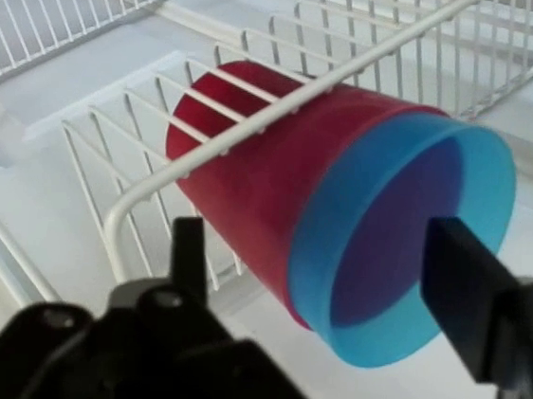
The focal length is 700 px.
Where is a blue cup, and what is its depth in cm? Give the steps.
Pixel: (426, 168)
Endpoints: (321, 336), (472, 125)
Apparent size = sqrt((472 - 321)**2 + (336 - 125)**2) = 259 px
Physical size ~ 7.1 cm
Distance from the camera = focal length * physical size / apparent size = 700 * 7.1 / 259 = 19.2 cm
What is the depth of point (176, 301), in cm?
12.3
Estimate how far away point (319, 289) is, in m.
0.183
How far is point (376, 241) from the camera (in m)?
0.202
